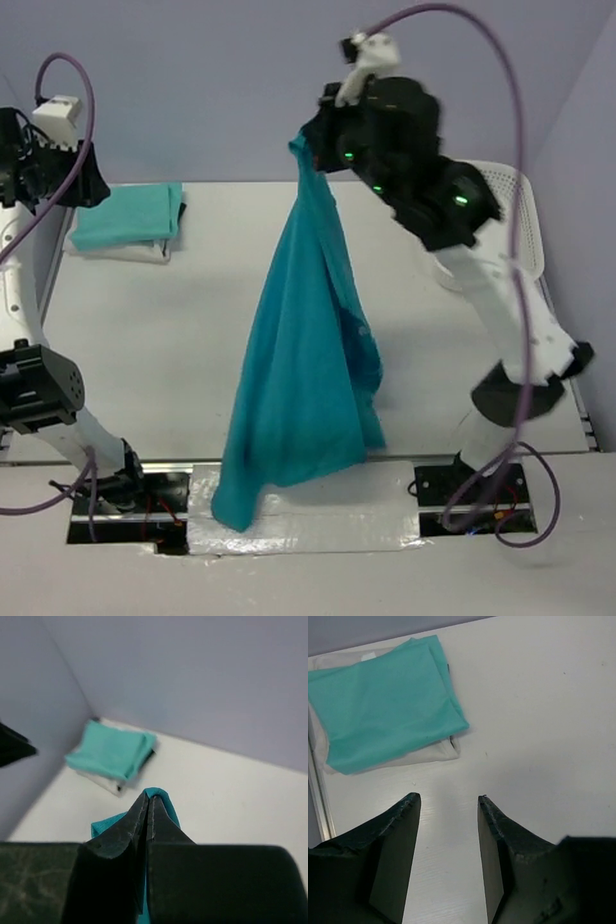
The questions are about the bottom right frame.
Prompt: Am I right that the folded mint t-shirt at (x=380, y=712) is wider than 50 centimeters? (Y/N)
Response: N

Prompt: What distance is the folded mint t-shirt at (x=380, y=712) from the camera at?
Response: approximately 0.398 meters

